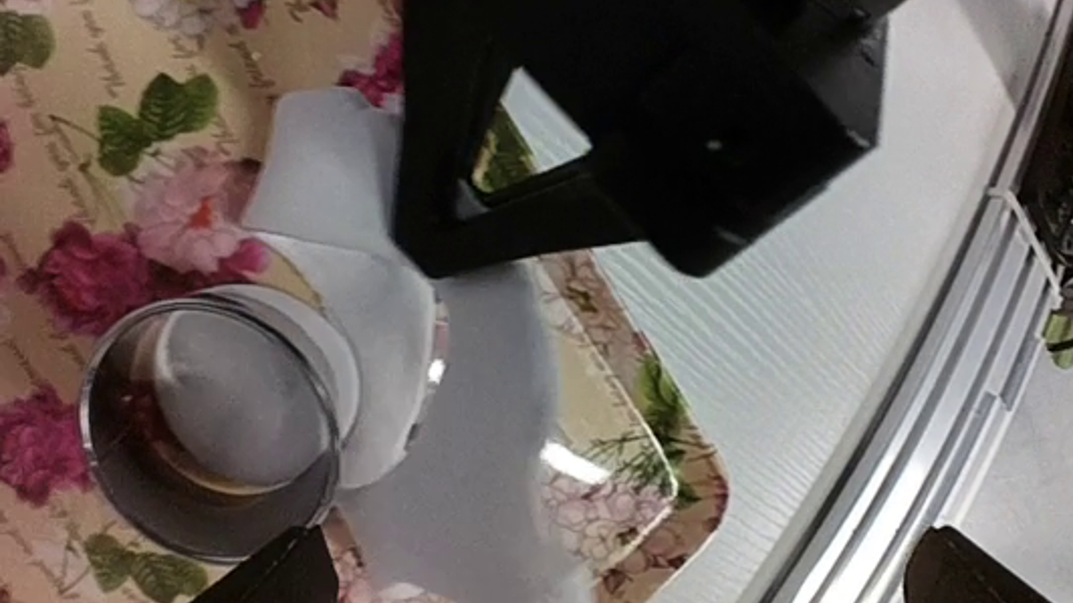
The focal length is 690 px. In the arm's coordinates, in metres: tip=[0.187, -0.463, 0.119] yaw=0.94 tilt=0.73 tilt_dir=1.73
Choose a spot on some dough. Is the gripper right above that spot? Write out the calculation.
Dough: pixel (468, 446)
Spot straight below the gripper: (436, 425)
Error right in the picture ≈ 0.010 m
Error up in the picture ≈ -0.008 m
Picture right, in the arm's axes = (cos(yaw), sin(yaw)) = (cos(0.94), sin(0.94)) = (0.590, 0.808)
Picture up, in the arm's axes = (-sin(yaw), cos(yaw)) = (-0.808, 0.590)
Move = error right × picture right + error up × picture up = 0.010 × (0.590, 0.808) + (-0.008) × (-0.808, 0.590) = (0.012, 0.003) m
New position = tip + move = (0.187, -0.463) + (0.012, 0.003) = (0.199, -0.460) m
Length of the move = √(0.012² + 0.003²) = 0.012 m
Lined up (within 0.02 m)? 0.012 < 0.02, so yes
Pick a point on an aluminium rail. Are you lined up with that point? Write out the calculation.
Aluminium rail: pixel (948, 416)
Spot straight below the gripper: (436, 425)
Error right in the picture ≈ 0.236 m
Error up in the picture ≈ -0.031 m
Picture right, in the arm's axes = (cos(yaw), sin(yaw)) = (cos(0.94), sin(0.94)) = (0.590, 0.808)
Picture up, in the arm's axes = (-sin(yaw), cos(yaw)) = (-0.808, 0.590)
Move = error right × picture right + error up × picture up = 0.236 × (0.590, 0.808) + (-0.031) × (-0.808, 0.590) = (0.164, 0.172) m
New position = tip + move = (0.187, -0.463) + (0.164, 0.172) = (0.351, -0.291) m
Length of the move = √(0.164² + 0.172²) = 0.238 m
Lined up (within 0.02 m)? 0.238 ≥ 0.02, so no
